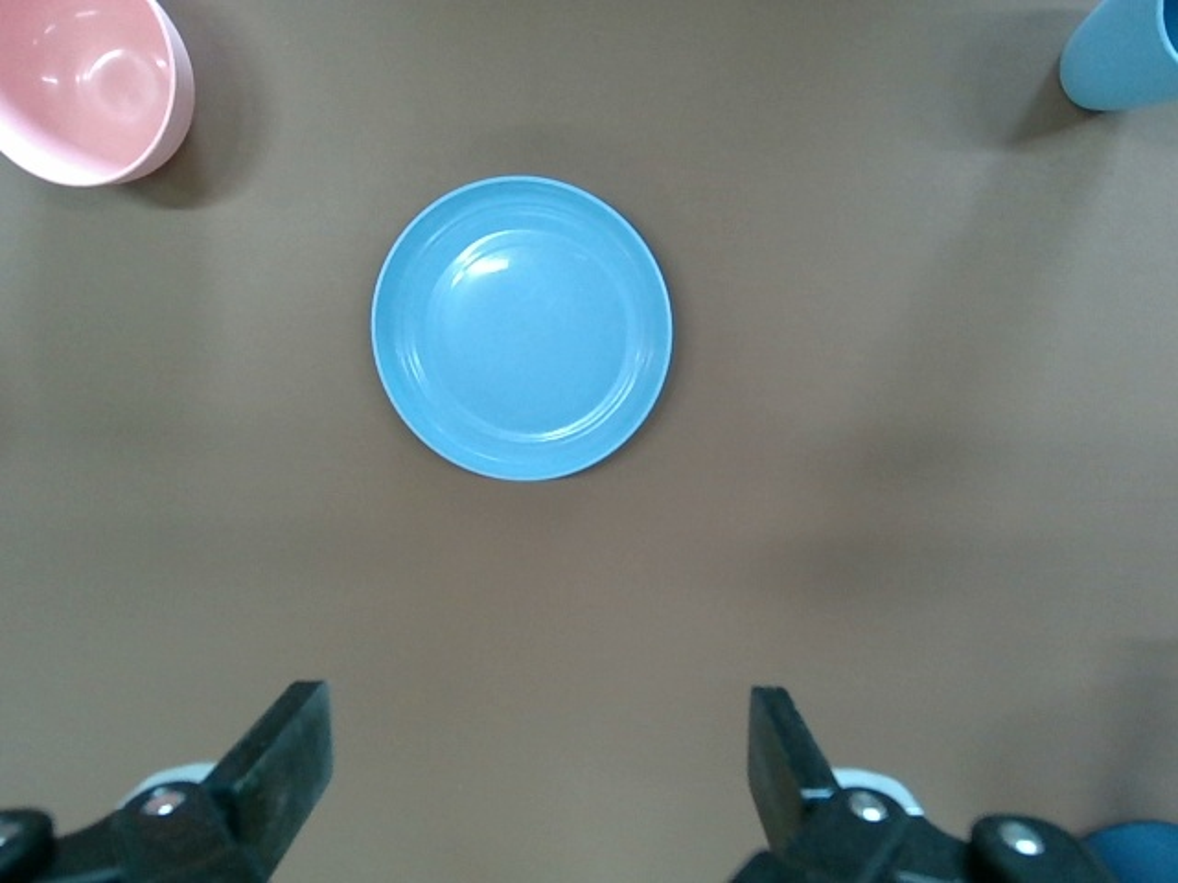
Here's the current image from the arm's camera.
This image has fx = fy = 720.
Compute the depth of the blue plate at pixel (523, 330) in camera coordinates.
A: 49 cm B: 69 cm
A: 49 cm
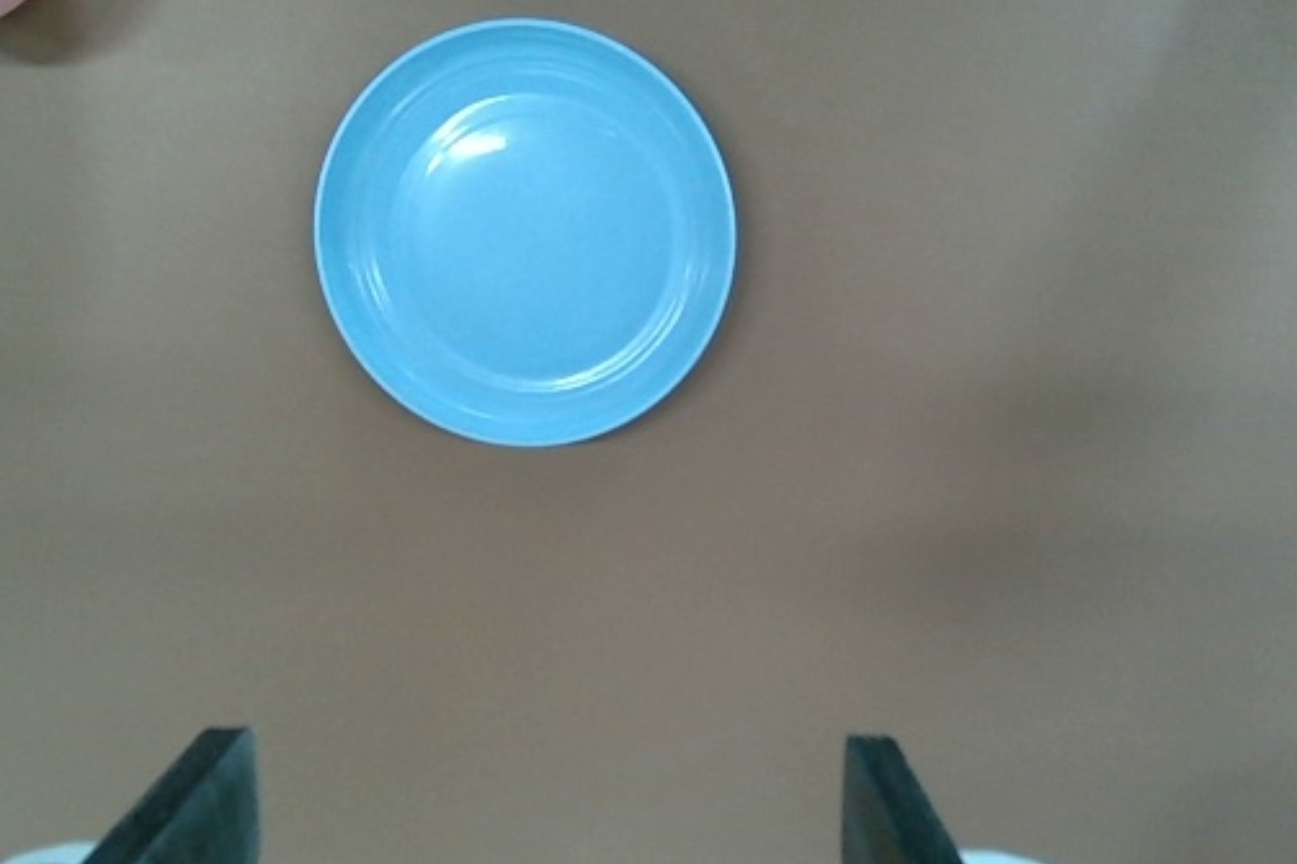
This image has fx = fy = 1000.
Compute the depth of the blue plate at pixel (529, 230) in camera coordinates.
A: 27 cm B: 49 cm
B: 49 cm
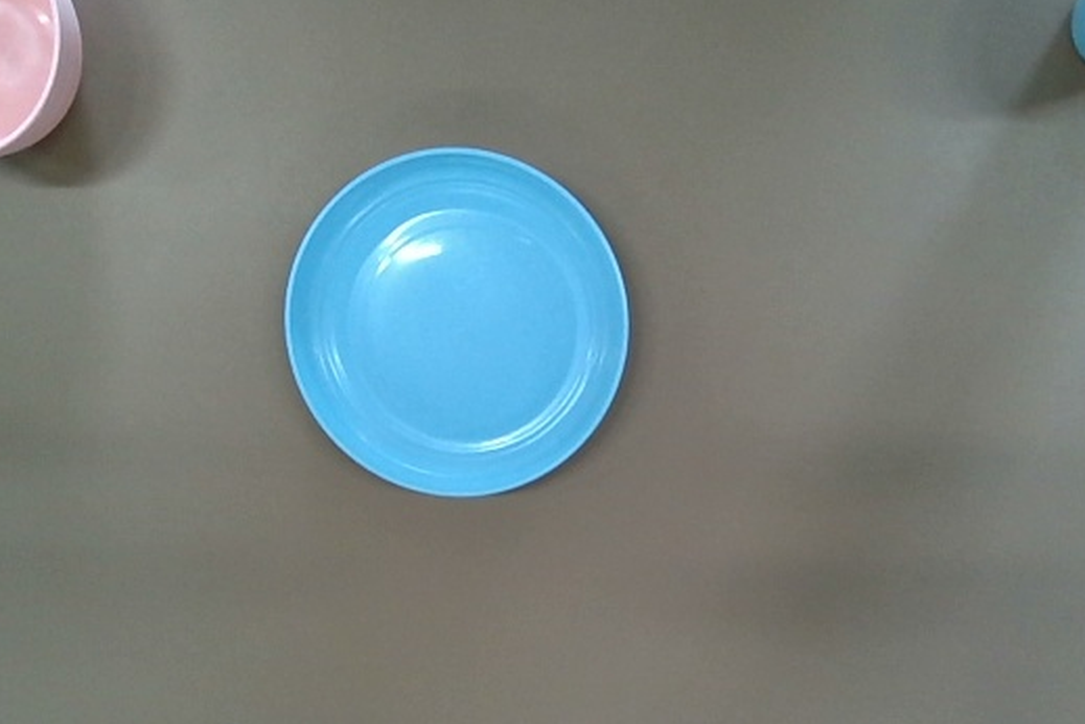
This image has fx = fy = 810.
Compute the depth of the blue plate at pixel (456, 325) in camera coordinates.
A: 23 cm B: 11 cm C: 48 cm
C: 48 cm
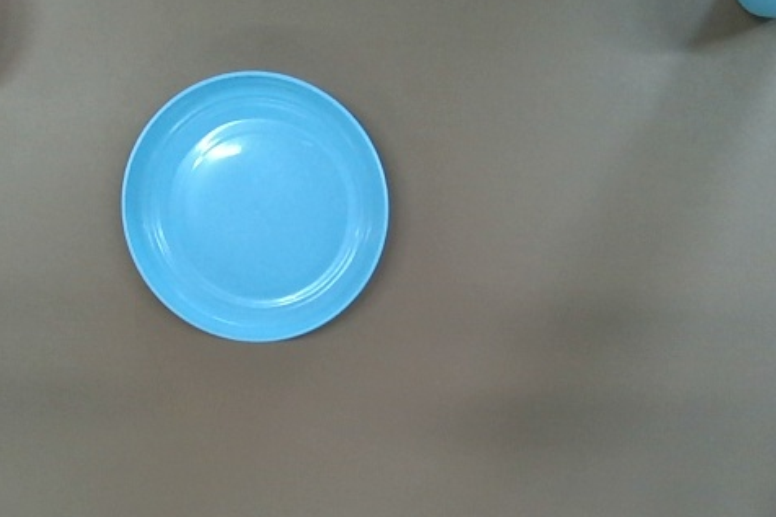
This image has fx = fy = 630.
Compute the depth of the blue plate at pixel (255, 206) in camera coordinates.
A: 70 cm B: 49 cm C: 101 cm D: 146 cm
B: 49 cm
